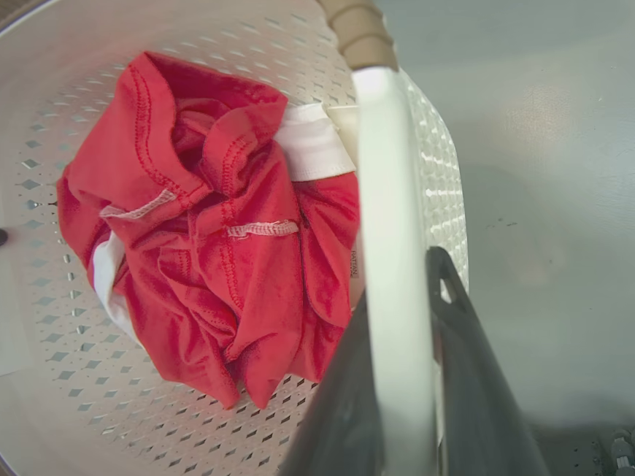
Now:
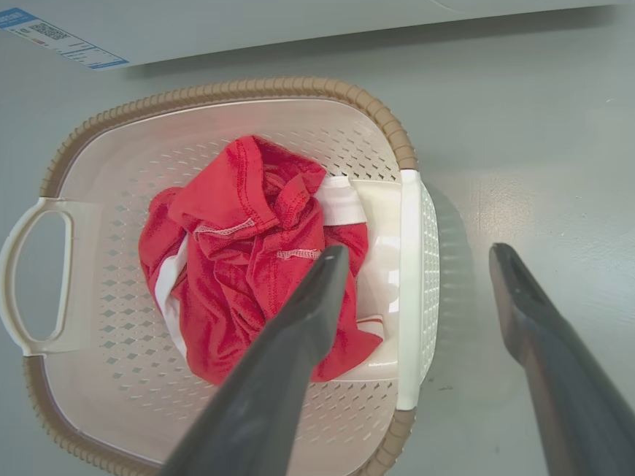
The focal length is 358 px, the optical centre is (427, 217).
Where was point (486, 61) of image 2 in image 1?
out of view
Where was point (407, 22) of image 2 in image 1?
out of view
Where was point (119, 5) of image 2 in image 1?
out of view
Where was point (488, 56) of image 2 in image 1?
out of view
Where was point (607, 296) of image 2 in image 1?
[630, 144]
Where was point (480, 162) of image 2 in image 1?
[526, 46]
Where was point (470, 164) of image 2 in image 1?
[518, 48]
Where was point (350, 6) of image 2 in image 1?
out of view
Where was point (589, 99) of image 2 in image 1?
out of view
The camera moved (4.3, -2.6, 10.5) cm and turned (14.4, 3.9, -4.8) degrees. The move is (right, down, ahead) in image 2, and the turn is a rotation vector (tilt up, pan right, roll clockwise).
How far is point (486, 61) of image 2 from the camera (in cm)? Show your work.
Match in image 1: out of view, so can't triangulate
Depth by eye ≈ 33.1 cm
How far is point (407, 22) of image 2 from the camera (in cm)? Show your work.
Match in image 1: out of view, so can't triangulate
Depth by eye ≈ 29.5 cm
